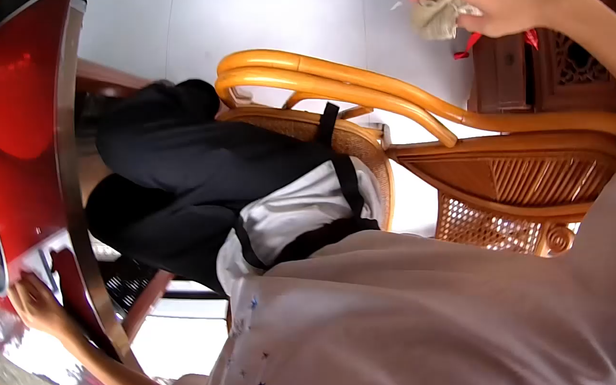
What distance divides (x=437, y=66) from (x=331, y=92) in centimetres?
84.7

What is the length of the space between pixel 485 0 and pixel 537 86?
0.606 meters

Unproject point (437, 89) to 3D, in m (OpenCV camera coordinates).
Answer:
(0.502, -0.406, 1.028)

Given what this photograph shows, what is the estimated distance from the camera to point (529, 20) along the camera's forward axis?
178mm

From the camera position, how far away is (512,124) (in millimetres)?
368

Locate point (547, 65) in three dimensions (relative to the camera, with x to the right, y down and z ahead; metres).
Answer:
(0.624, -0.338, 0.535)

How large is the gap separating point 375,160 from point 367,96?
27.1 cm

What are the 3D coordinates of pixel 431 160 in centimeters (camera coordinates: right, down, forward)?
(24.0, -6.2, 53.7)

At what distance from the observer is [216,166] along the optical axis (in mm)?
460

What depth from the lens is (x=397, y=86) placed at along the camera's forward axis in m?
0.404

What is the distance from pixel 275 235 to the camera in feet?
1.556

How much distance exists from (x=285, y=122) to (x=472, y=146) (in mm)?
383

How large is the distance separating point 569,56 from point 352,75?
606 mm

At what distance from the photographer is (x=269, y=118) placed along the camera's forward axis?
2.030 ft

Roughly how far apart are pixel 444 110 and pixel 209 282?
54.1 cm

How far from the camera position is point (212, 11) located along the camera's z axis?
0.909 meters

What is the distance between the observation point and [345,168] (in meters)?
0.479

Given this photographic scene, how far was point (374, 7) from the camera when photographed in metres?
0.975
